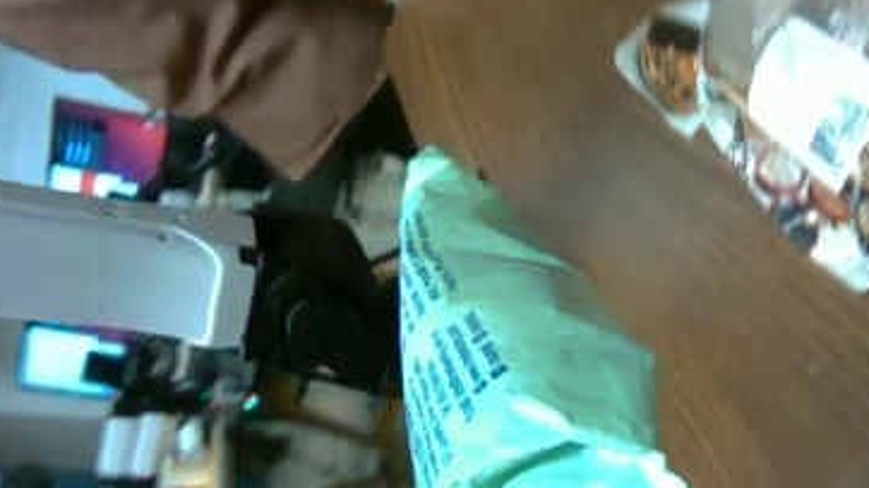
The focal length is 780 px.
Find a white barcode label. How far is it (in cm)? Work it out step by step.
Position in the image: (822, 90)
Opposite edges: (787, 148), (847, 47)
Size in pixels = √((847 - 787)² + (148 - 47)²) = 117 px
Physical size ≈ 3.8 cm
Depth = focal length × physical size / size in pixels = 780 × 3.8 / 117 = 25.3 cm
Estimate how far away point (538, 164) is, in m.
0.519
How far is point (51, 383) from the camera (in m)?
3.811
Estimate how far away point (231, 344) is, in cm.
39.9
